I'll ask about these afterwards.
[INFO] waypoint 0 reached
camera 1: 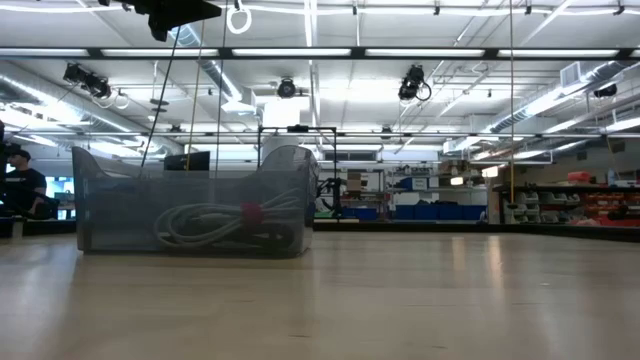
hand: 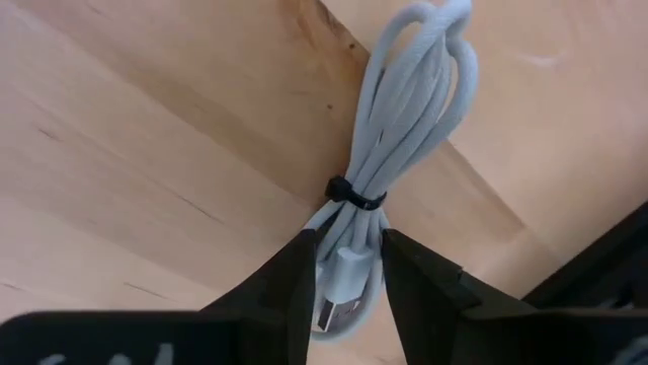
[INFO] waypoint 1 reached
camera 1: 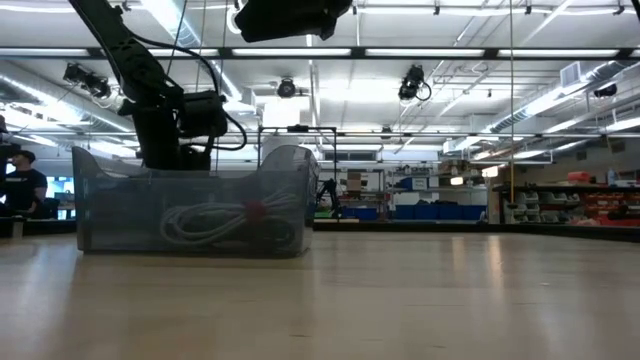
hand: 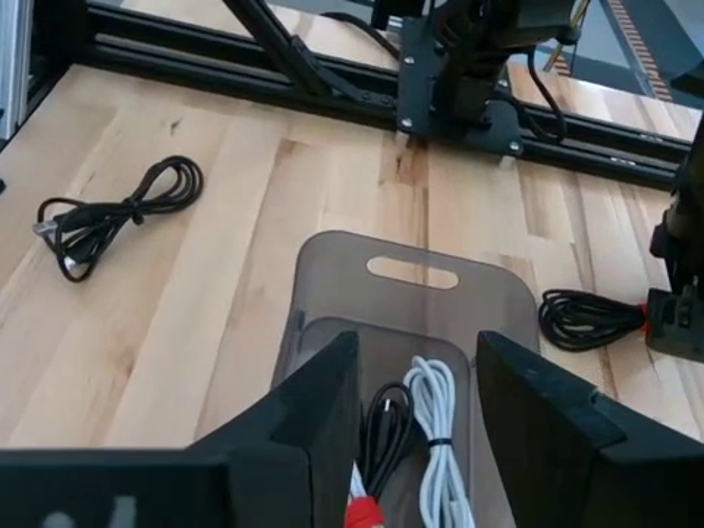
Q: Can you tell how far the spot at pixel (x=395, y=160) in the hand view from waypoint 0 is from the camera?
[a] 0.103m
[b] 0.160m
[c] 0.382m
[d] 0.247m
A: a
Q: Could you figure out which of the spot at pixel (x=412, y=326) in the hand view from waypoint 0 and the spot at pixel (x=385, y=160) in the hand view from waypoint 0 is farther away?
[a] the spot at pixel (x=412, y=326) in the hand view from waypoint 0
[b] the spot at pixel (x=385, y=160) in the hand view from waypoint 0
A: b
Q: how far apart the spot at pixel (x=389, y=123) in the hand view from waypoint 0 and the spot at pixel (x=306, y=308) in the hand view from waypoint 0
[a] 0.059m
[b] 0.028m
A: a
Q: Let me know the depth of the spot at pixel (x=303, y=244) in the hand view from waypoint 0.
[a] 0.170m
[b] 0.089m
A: b
